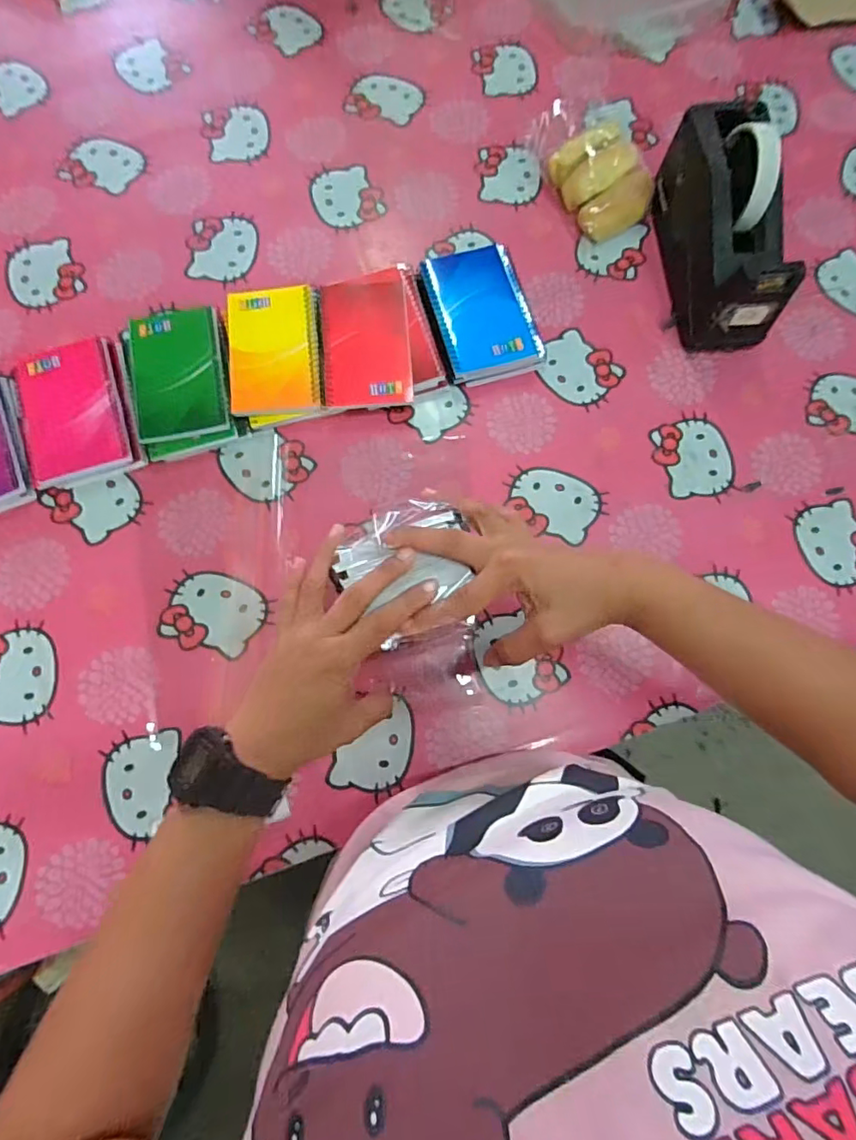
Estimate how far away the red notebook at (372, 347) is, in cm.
52.1
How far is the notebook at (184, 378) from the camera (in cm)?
51.2
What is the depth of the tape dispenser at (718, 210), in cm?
51.2
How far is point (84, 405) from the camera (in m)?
0.499
